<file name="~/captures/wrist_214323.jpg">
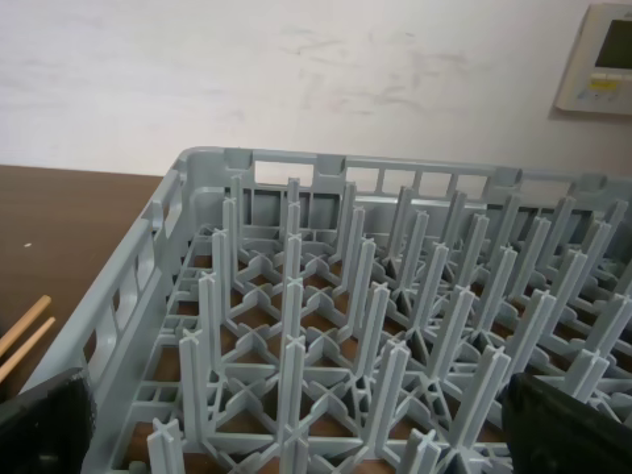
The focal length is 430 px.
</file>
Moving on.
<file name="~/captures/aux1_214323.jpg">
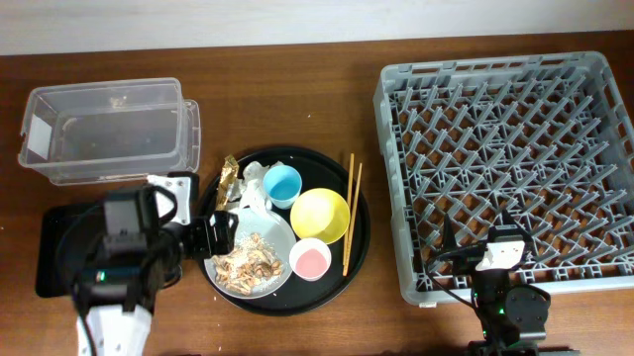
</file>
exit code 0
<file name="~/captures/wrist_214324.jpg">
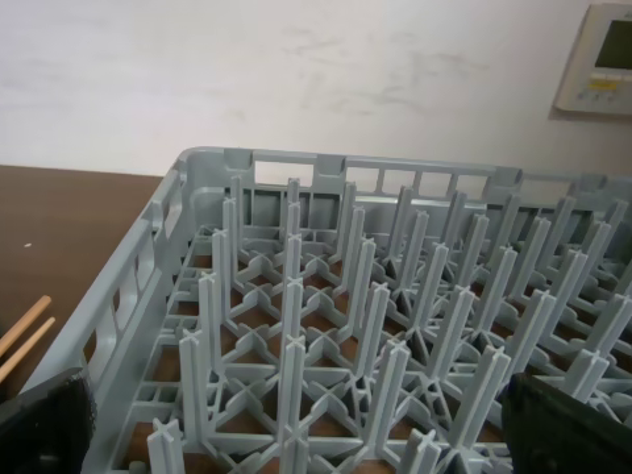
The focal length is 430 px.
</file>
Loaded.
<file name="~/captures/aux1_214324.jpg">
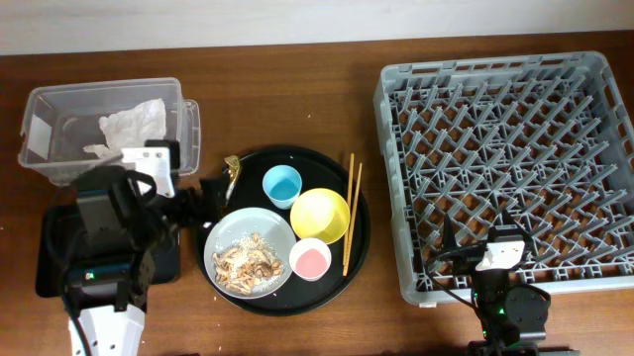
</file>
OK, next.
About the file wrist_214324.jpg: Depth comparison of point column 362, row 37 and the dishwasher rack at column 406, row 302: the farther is point column 362, row 37.
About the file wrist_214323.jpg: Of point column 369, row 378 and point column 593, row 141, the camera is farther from point column 593, row 141.
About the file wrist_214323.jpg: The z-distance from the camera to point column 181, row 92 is 567 mm.
